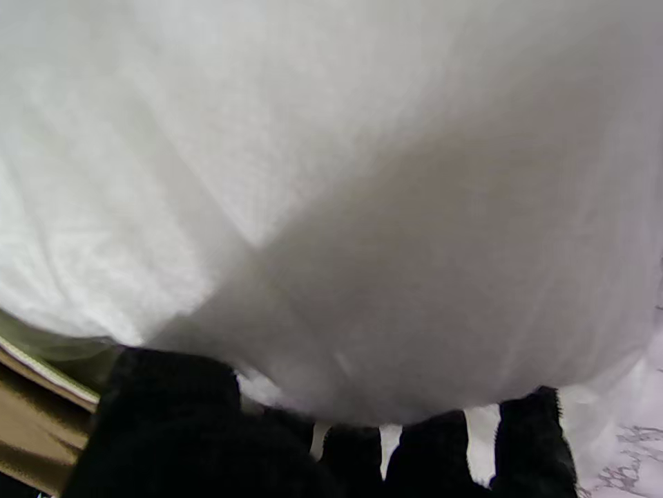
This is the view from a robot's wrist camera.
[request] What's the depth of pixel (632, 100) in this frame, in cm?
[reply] 8.1 centimeters
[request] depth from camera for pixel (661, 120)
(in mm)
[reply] 85 millimeters
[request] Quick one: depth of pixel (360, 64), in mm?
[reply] 79 millimeters
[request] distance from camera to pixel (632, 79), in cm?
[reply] 7.9 centimeters
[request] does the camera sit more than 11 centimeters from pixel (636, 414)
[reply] yes
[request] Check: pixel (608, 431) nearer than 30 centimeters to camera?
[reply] yes
